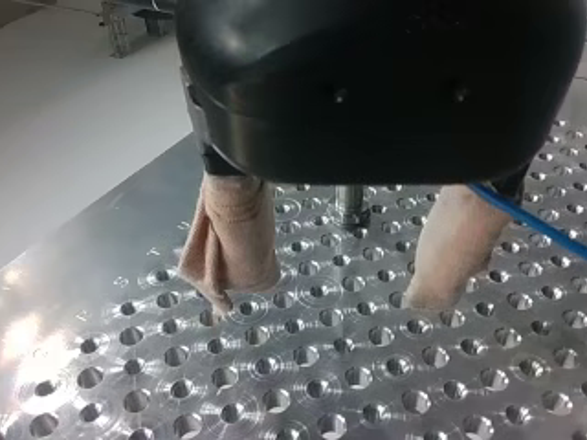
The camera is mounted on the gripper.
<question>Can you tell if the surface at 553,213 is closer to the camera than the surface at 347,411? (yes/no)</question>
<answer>no</answer>
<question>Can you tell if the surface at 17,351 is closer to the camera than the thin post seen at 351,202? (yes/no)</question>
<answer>yes</answer>
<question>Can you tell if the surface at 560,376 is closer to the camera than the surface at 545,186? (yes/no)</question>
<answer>yes</answer>
